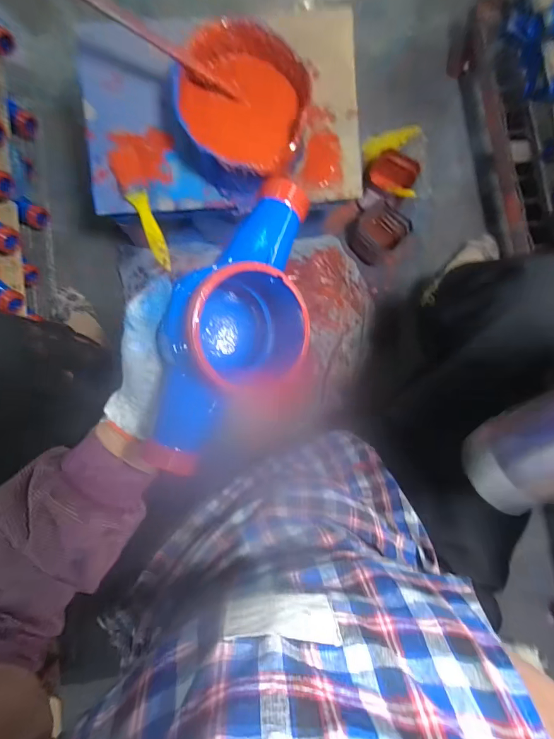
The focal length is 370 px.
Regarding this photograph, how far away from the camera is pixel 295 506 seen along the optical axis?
35.0 centimetres

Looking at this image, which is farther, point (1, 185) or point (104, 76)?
point (1, 185)

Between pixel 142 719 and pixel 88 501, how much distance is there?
0.155m

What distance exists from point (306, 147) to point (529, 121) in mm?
490

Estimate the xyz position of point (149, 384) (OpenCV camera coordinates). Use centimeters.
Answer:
(-9.4, 1.1, 27.5)

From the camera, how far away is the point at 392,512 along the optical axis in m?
0.384

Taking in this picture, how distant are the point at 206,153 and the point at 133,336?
301mm

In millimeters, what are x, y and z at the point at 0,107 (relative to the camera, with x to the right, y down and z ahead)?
(-483, -459, 650)

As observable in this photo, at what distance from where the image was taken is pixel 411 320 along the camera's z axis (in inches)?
30.37

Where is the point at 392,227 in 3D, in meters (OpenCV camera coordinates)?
(0.221, -0.271, 0.711)

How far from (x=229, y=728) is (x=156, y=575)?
245 millimetres

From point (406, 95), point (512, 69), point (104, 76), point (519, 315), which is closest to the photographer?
point (519, 315)

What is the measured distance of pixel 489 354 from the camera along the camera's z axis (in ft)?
1.118

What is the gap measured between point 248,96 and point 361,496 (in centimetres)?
50.5

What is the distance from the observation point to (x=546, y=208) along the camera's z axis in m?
0.697

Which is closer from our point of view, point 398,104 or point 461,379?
point 461,379

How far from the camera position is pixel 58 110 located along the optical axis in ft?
2.584

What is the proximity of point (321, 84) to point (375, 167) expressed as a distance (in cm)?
25.6

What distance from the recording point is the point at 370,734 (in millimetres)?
140

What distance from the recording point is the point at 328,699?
0.493ft

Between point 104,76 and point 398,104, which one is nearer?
point 104,76

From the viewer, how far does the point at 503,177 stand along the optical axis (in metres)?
0.682

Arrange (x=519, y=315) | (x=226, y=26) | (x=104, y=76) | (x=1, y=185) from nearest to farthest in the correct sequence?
(x=519, y=315)
(x=226, y=26)
(x=104, y=76)
(x=1, y=185)
